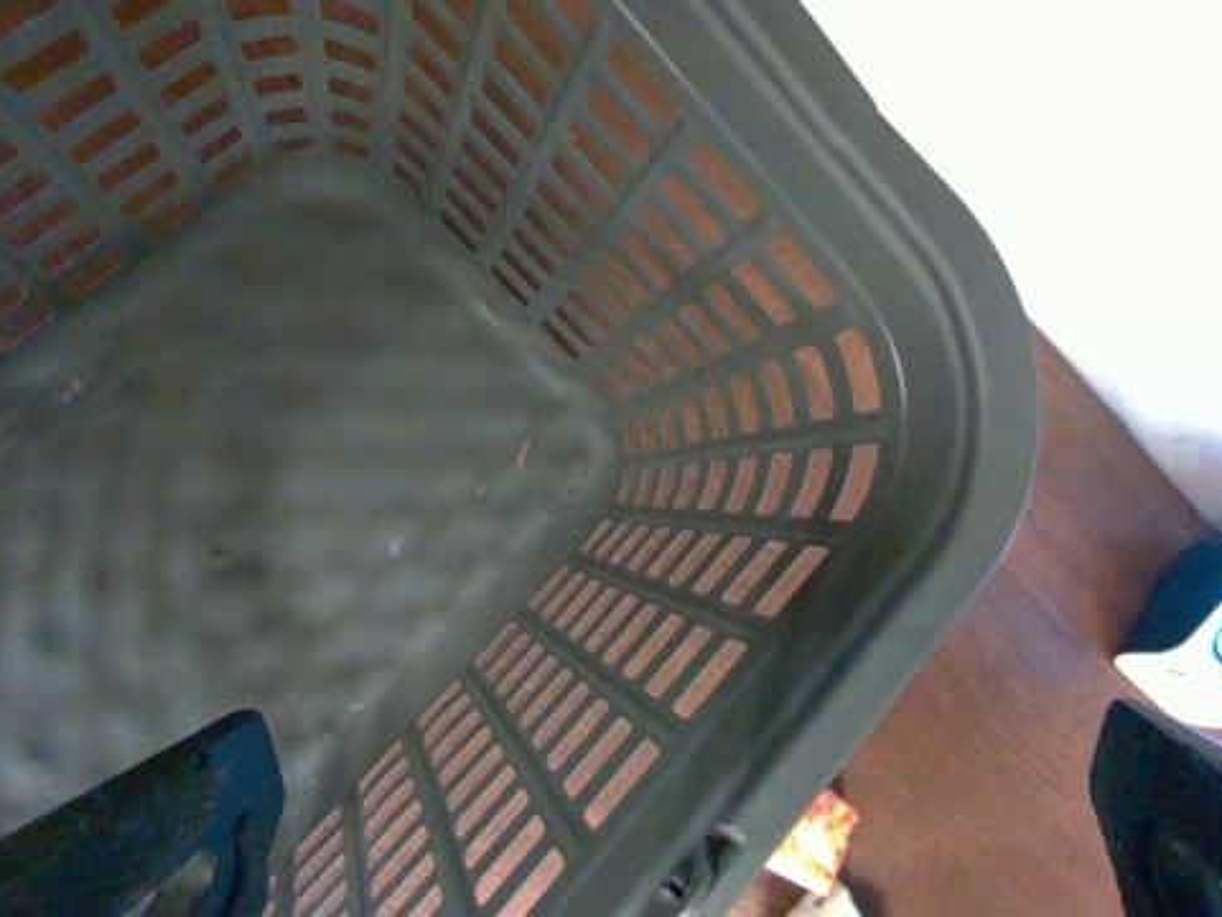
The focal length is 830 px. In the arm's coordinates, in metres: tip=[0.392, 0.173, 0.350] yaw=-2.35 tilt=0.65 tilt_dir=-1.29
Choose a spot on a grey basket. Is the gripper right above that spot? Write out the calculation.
Grey basket: at (490, 449)
Going straight down, the gripper lands at: (452, 589)
Error right in the picture ≈ 0.016 m
Error up in the picture ≈ 0.071 m
Picture right, in the arm's axes = (cos(yaw), sin(yaw)) = (cos(-2.35), sin(-2.35)) = (-0.703, -0.711)
Picture up, in the arm's axes = (-sin(yaw), cos(yaw)) = (0.711, -0.703)
Move = error right × picture right + error up × picture up = 0.016 × (-0.703, -0.711) + 0.071 × (0.711, -0.703) = (0.039, -0.061) m
New position = tip + move = (0.392, 0.173) + (0.039, -0.061) = (0.431, 0.112) m
Distance to move = √(0.039² + (-0.061)²) = 0.072 m
Lined up (within 0.02 m)? 0.072 ≥ 0.02, so no
